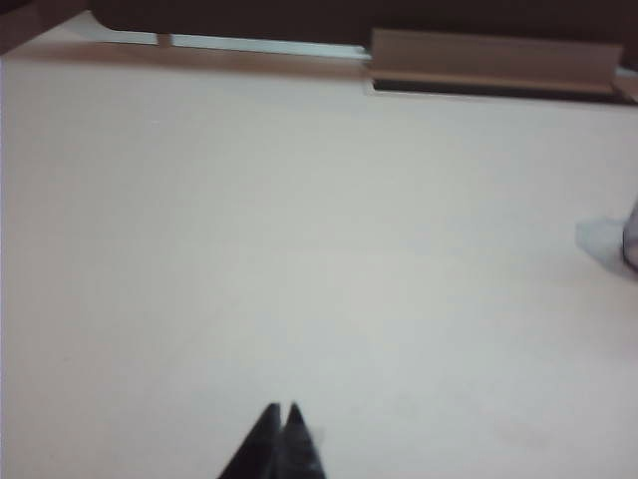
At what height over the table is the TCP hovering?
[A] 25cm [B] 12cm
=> [B]
